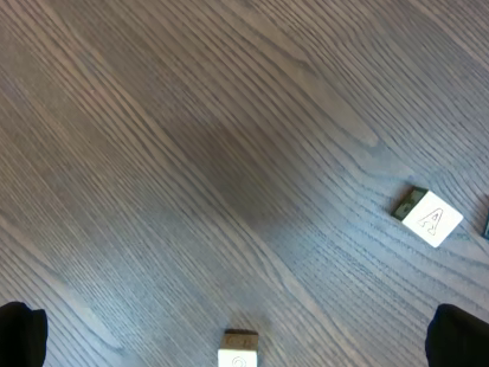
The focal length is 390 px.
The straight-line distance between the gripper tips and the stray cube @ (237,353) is 22.7 cm.
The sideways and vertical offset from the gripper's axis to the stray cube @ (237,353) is 1.3 cm to the right and 17.5 cm down.
